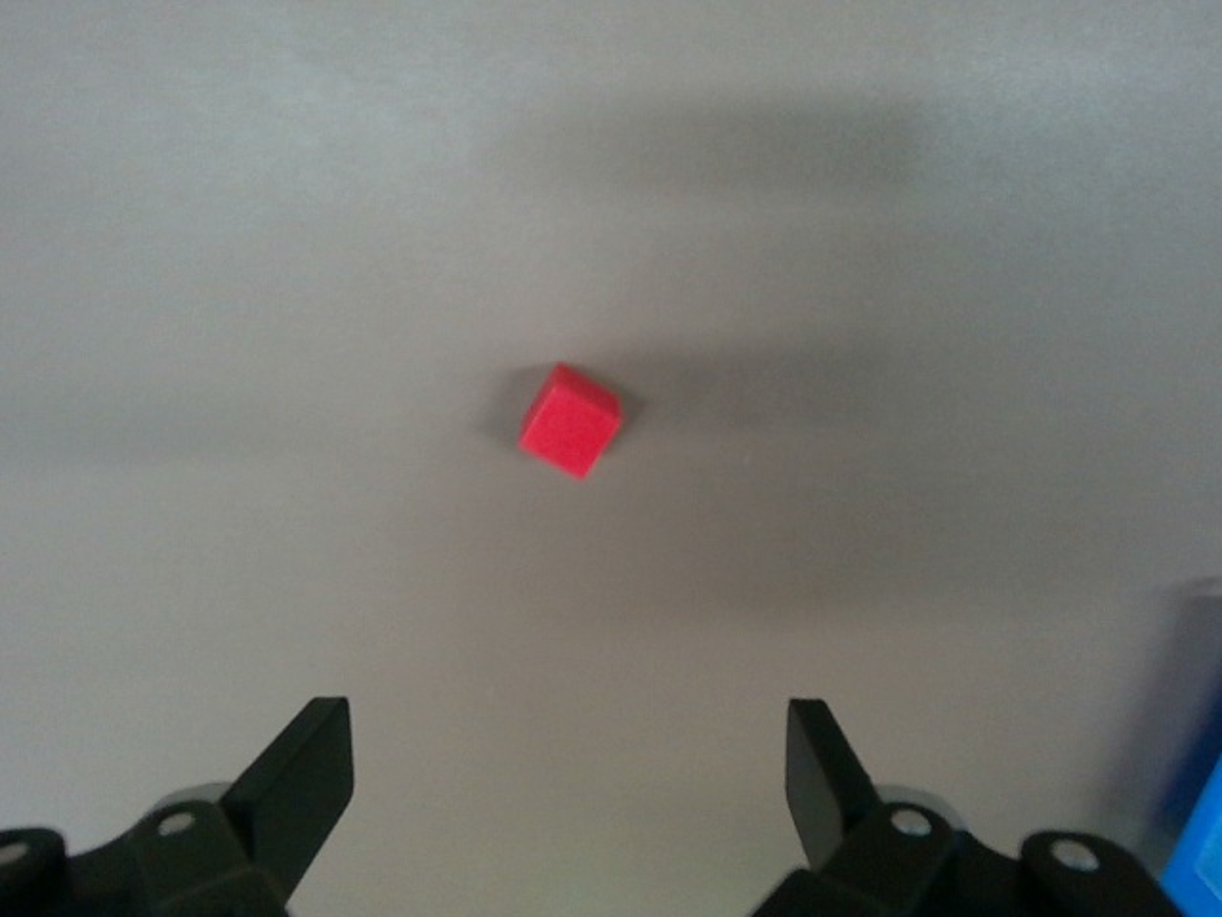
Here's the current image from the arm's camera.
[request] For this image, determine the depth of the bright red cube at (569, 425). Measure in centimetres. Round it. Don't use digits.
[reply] Thirty-four centimetres
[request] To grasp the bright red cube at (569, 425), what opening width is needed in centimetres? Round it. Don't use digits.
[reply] Four centimetres
